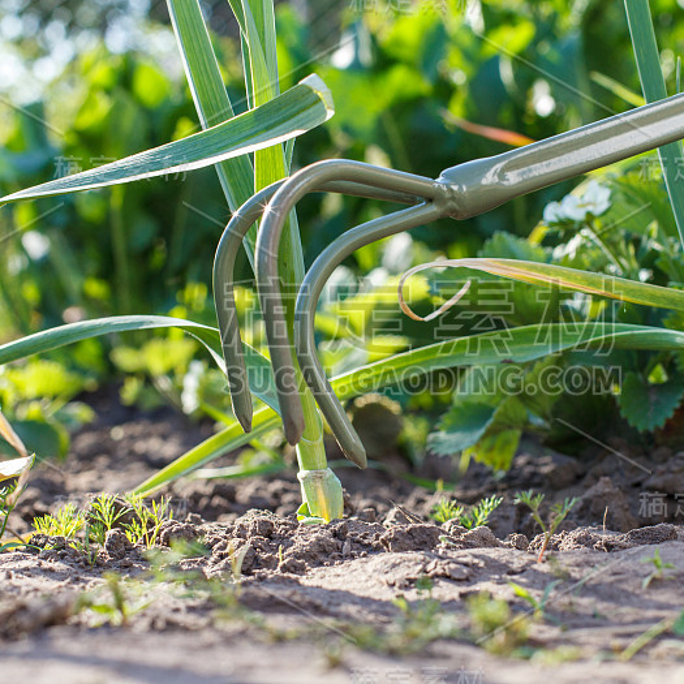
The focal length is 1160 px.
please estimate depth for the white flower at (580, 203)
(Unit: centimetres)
50.6 cm

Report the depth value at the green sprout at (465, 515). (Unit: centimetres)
45.9 cm

